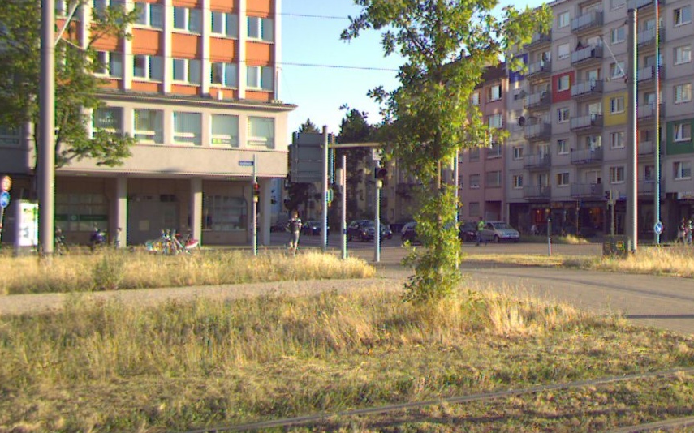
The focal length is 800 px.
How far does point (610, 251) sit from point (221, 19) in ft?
123

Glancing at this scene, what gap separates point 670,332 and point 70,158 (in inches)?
1573

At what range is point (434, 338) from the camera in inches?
362

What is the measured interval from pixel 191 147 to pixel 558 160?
1444 inches

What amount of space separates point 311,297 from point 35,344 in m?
4.42

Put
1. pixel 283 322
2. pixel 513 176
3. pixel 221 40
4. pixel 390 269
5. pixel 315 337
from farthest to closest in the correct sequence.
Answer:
1. pixel 513 176
2. pixel 221 40
3. pixel 390 269
4. pixel 283 322
5. pixel 315 337

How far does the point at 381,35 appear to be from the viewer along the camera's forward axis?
993 centimetres

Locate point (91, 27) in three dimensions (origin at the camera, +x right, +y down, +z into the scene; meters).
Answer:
(-13.46, -9.80, 45.32)

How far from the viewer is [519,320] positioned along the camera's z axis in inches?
400

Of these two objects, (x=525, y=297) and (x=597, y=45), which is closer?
(x=525, y=297)

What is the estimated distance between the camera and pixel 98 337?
9.23m

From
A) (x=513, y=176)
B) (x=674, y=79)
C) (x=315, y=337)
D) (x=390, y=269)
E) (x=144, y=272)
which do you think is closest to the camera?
(x=315, y=337)

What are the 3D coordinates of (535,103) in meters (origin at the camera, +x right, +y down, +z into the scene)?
(18.01, -10.42, 74.48)

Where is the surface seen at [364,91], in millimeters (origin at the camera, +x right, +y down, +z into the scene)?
(245, -1532, 10211)

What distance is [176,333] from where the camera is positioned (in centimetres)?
894

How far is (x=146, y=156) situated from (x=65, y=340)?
37.2 meters

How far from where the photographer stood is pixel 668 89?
2270 inches

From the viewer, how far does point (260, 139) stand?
48715 mm

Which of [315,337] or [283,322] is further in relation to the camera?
[283,322]

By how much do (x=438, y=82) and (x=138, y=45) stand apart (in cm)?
3880

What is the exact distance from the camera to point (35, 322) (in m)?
11.5

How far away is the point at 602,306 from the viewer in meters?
10.6

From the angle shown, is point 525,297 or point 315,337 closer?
point 315,337
